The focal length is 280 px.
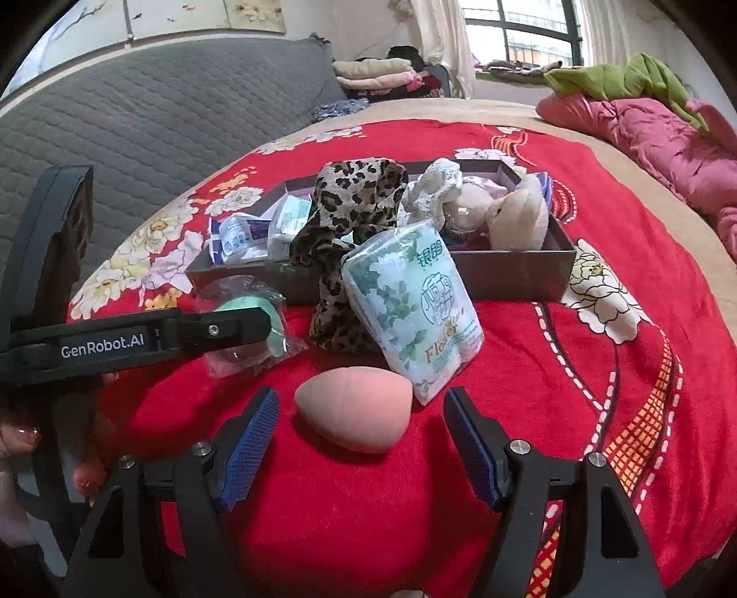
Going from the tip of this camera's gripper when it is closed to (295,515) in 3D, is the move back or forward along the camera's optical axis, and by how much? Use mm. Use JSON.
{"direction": "back", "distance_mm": 23}

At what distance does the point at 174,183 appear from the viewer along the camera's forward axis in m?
0.584

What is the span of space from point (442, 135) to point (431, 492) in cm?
59.5

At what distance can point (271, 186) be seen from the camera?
42.6cm

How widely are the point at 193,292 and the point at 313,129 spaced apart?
961 millimetres

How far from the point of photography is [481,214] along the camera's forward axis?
18.5 centimetres

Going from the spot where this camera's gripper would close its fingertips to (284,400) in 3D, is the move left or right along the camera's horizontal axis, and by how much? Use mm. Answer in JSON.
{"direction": "left", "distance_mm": 46}

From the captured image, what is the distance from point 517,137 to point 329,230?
1.878 feet

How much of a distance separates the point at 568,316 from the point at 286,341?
18.3cm

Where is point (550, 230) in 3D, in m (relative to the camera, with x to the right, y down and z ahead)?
(0.139, -0.063, 0.172)

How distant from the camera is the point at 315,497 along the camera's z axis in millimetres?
111

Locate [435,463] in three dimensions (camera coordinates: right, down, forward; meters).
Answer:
(0.032, 0.067, 0.113)

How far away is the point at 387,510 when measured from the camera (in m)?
0.102

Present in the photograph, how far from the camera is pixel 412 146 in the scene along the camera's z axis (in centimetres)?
45.2

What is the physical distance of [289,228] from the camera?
17.0cm

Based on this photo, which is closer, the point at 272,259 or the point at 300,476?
the point at 300,476

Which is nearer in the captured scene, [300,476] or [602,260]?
[300,476]

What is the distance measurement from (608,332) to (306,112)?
147.1 cm

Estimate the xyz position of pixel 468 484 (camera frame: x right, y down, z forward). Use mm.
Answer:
(46, 74, 102)

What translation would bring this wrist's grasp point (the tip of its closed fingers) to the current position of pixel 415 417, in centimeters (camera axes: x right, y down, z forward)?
(2.4, 1.4, 0.3)

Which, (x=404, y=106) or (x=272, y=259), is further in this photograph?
(x=404, y=106)

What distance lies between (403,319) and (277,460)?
0.095 m

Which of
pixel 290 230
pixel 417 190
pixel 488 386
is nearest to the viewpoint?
pixel 488 386

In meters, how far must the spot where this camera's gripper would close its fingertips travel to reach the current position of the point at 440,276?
0.065

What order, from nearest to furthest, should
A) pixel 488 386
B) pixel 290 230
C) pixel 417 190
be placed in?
pixel 488 386 < pixel 290 230 < pixel 417 190

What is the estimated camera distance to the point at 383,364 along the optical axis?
161mm

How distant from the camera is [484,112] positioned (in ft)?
2.685
